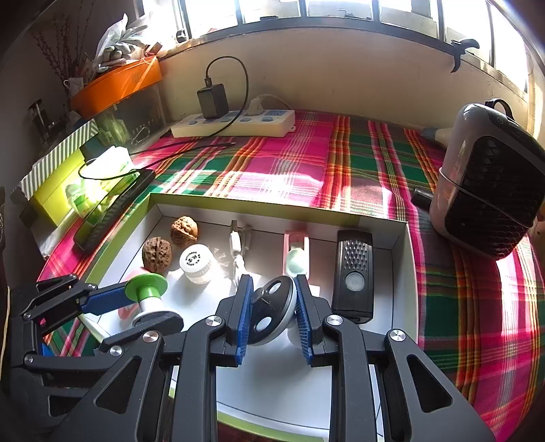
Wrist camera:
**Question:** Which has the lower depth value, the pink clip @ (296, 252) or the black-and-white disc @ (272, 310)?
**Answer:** black-and-white disc

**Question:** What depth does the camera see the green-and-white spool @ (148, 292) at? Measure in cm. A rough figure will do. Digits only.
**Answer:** 12

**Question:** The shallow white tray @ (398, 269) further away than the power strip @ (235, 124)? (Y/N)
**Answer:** N

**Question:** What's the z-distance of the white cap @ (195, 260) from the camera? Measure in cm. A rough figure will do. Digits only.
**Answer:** 15

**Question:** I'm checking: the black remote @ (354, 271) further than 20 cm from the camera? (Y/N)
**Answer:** N

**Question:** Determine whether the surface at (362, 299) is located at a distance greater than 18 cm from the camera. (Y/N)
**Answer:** N

